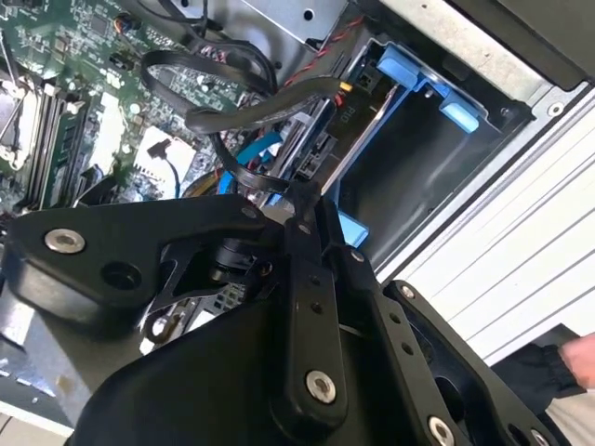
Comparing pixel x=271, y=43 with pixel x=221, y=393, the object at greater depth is pixel x=271, y=43.
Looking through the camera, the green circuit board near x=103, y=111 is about 12 in away.
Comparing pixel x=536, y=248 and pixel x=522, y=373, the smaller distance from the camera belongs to pixel x=536, y=248.
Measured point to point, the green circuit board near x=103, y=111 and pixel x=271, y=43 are 6 in apart.
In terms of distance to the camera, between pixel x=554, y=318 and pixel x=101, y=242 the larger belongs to pixel x=554, y=318.
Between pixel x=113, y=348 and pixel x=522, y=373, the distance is 26 in.
